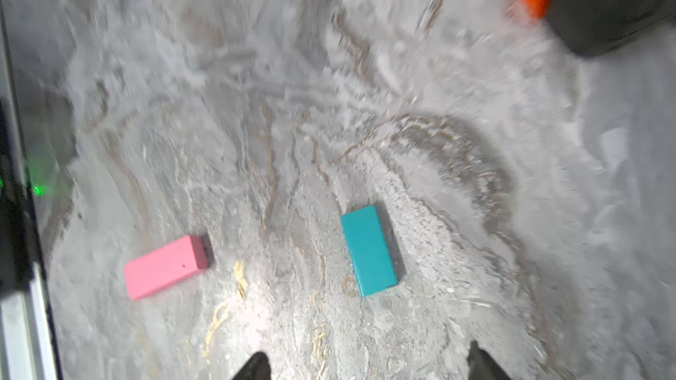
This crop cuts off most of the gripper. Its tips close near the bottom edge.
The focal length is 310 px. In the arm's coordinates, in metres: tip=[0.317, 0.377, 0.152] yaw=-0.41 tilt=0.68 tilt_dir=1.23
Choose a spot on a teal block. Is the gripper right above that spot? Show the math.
Teal block: at (369, 250)
Where the gripper would land: (384, 306)
Offset right in the image ≈ -0.010 m
Offset up in the image ≈ 0.039 m
Image right, in the arm's axes = (cos(yaw), sin(yaw)) = (cos(-0.41), sin(-0.41)) = (0.917, -0.399)
Image up, in the arm's axes = (-sin(yaw), cos(yaw)) = (0.399, 0.917)
Move = offset right · image right + offset up · image up = -0.010 · (0.917, -0.399) + 0.039 · (0.399, 0.917) = (0.006, 0.040) m
Goal = tip + move = (0.317, 0.377) + (0.006, 0.040) = (0.323, 0.417) m
Distance to move = √(0.006² + 0.040²) = 0.040 m
Lined up (within 0.02 m)? 0.040 ≥ 0.02, so no
